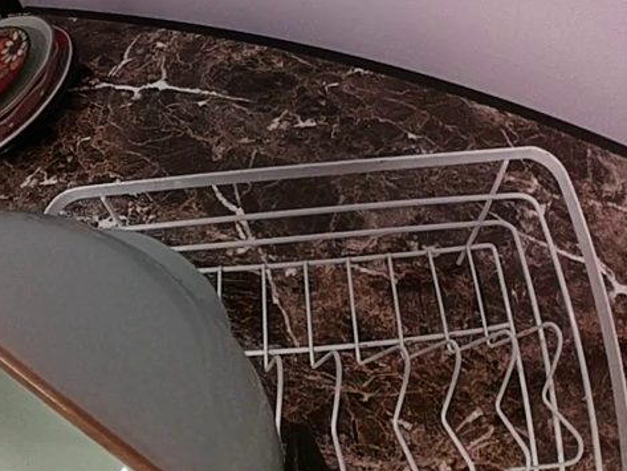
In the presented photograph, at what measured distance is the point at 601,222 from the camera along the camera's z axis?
0.352 metres

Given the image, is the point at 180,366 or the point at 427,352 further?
the point at 427,352

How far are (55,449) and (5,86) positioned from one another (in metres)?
0.397

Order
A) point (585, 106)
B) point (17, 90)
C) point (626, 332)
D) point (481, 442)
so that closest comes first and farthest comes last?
point (481, 442) < point (626, 332) < point (17, 90) < point (585, 106)

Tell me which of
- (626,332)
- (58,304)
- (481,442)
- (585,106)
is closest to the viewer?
(58,304)

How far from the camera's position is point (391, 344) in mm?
312

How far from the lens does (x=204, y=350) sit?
0.068 m

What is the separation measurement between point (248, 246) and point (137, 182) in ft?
0.407

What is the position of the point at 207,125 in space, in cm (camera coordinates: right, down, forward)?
(-9.7, -10.1, 40.2)

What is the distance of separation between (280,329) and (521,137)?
0.280m

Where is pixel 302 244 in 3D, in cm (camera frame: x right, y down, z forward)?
(-0.8, 0.7, 34.9)

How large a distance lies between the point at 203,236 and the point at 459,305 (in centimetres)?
20.4

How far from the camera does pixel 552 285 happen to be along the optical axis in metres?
0.329

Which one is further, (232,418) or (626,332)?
(626,332)

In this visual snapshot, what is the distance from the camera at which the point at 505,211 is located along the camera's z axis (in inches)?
14.11

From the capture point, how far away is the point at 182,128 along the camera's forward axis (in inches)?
15.81

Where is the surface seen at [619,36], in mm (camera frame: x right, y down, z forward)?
(277, -169, 315)

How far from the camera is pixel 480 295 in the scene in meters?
0.327

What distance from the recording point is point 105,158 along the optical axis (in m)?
0.388

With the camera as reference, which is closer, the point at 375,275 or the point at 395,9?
the point at 375,275

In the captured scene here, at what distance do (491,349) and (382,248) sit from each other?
11.2 centimetres

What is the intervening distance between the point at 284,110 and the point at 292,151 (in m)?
0.048

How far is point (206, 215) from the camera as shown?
360mm
